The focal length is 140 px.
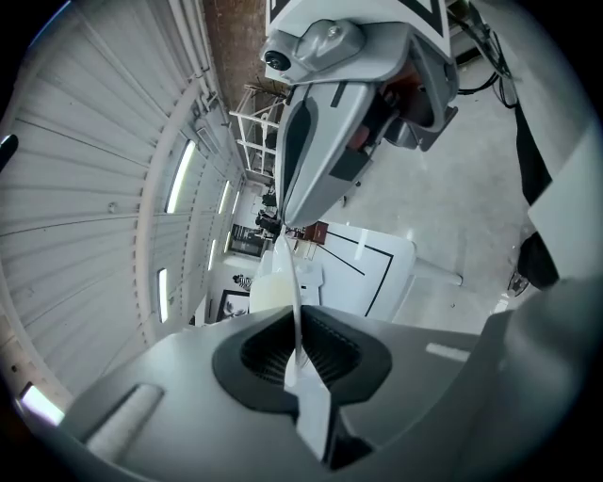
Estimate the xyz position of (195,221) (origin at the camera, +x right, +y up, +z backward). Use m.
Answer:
(-2.941, 0.503, -3.403)

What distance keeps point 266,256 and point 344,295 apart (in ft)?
0.97

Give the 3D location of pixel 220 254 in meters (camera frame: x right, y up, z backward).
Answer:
(-2.704, -0.496, -4.332)

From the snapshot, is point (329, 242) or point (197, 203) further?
point (197, 203)

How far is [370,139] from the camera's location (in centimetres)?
6.3

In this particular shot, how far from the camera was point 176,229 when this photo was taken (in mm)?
2558

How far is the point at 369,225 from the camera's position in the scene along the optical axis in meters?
1.46

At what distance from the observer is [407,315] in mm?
821

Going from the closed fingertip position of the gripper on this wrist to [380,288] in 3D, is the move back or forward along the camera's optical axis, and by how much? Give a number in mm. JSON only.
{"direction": "forward", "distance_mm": 209}

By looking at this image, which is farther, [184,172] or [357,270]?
[184,172]

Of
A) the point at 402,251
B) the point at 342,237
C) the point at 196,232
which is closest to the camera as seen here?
the point at 402,251

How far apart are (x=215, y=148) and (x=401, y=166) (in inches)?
155.50

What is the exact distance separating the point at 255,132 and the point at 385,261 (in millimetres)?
3711

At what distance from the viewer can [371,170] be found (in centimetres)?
159.2

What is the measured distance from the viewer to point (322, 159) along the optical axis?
65 mm

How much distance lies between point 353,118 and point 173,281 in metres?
4.25

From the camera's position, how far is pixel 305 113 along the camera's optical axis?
0.252 ft

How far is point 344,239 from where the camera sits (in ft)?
1.67

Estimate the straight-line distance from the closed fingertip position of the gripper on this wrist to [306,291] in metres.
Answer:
0.43

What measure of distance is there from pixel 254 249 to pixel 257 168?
246.4 centimetres

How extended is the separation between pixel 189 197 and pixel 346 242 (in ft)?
12.34

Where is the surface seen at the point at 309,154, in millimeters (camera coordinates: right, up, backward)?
(4, 47, -72)

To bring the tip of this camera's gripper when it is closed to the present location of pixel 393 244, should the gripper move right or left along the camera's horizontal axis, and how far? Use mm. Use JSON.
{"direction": "right", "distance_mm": 218}

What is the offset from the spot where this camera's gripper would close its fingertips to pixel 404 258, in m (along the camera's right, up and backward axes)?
(0.225, 0.011, -0.170)

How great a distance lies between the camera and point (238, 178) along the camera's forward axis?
4.18m

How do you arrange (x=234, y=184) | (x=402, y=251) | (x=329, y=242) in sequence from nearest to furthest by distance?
(x=402, y=251) < (x=329, y=242) < (x=234, y=184)

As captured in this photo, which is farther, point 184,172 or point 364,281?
point 184,172
